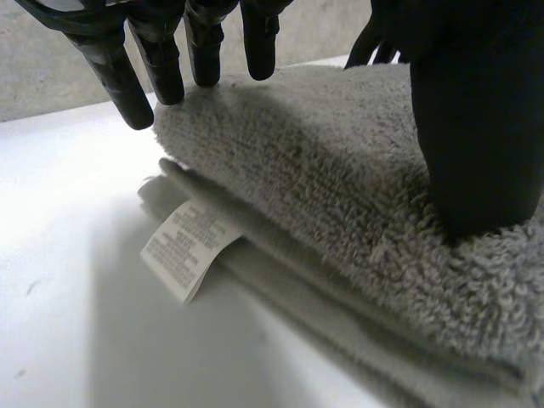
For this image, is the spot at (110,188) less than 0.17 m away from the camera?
No
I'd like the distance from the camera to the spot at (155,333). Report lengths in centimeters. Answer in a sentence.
The camera is separated from the spot at (155,333) by 19.9 cm.
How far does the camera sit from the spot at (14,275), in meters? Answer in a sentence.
Looking through the camera, the spot at (14,275) is about 0.240 m away.
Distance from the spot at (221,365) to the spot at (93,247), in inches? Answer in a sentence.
The spot at (93,247) and the spot at (221,365) sit about 5.8 in from each other.
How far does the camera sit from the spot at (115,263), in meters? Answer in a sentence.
From the viewpoint of this photo, the spot at (115,263) is 0.245 m away.
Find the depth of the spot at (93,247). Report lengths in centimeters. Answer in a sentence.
The spot at (93,247) lies at roughly 25.9 cm from the camera.
